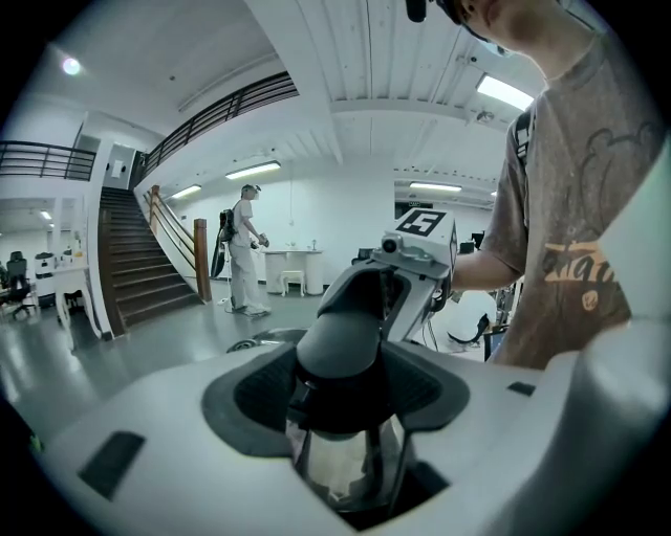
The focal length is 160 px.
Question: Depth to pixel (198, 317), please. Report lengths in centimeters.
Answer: Depth: 153.2 cm.

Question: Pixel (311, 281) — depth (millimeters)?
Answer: The camera is 2610 mm from pixel (311, 281).

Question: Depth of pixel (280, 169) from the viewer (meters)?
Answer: About 2.852 m.

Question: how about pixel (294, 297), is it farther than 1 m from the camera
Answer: Yes.

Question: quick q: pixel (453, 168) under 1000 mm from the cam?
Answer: No.

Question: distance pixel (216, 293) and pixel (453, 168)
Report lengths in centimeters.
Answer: My estimate is 535.9 cm.

